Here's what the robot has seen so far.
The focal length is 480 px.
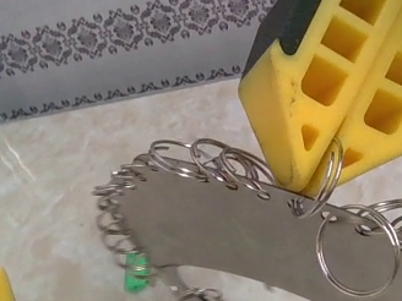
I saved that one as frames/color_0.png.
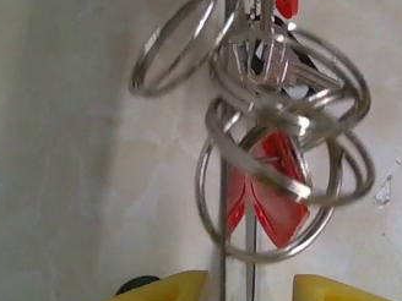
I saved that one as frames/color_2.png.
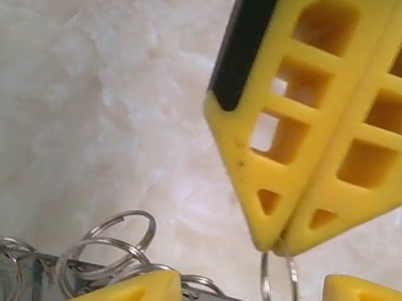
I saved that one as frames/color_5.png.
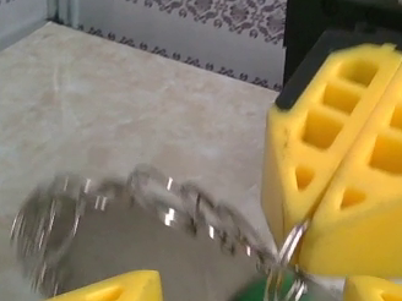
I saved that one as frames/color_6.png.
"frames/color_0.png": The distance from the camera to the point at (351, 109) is 0.12 m.
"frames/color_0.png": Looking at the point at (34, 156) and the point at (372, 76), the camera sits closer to the point at (372, 76).
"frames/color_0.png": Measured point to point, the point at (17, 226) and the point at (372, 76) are 0.55 m apart.
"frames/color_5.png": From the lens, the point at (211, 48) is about 0.36 m away.
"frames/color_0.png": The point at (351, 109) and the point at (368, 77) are 0.01 m apart.
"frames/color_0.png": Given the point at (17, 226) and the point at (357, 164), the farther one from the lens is the point at (17, 226).
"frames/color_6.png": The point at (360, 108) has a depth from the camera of 0.12 m.
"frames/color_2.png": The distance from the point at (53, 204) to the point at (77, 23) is 0.07 m.
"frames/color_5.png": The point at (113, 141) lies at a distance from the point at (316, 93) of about 0.21 m.
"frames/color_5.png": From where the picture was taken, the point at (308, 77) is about 0.09 m away.
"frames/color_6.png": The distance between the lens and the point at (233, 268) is 0.11 m.
